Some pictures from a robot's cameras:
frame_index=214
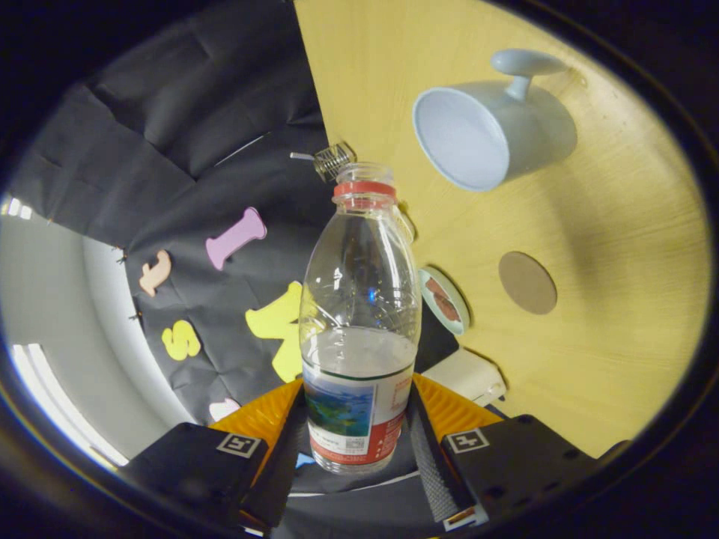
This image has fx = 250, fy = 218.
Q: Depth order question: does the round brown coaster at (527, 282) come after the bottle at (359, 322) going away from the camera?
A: Yes
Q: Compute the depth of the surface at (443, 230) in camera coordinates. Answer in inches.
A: The surface at (443, 230) sits about 21.5 inches away.
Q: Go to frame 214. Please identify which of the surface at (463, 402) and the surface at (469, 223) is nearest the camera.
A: The surface at (463, 402), it seems.
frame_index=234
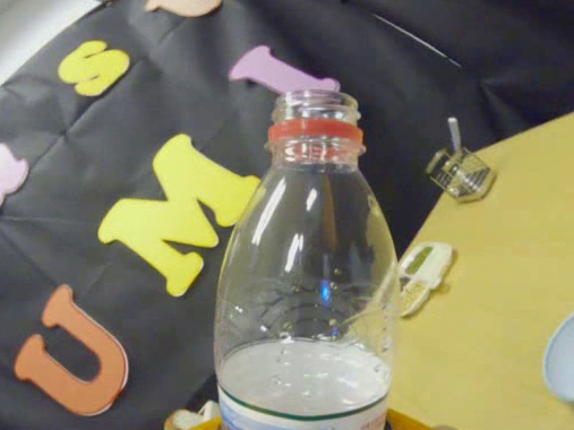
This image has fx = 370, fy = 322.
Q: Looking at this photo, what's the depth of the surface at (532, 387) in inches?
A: Close to 11.4 inches.
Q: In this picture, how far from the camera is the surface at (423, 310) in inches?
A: The surface at (423, 310) sits about 23.6 inches away.
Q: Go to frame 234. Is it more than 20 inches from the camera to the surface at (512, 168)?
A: Yes
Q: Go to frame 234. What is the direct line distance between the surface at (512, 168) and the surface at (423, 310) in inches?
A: About 17.1 inches, straight-line.
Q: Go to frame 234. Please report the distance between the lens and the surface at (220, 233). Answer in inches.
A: It's about 32.3 inches away.
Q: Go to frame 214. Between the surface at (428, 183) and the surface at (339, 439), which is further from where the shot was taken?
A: The surface at (428, 183) is deeper.
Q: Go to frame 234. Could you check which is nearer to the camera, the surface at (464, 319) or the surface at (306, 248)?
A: The nearer one is the surface at (306, 248).
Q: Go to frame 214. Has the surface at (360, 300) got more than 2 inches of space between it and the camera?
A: Yes
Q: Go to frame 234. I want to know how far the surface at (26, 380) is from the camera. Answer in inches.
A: Depth: 26.7 inches.
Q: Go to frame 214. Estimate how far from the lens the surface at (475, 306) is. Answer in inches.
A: Depth: 23.1 inches.
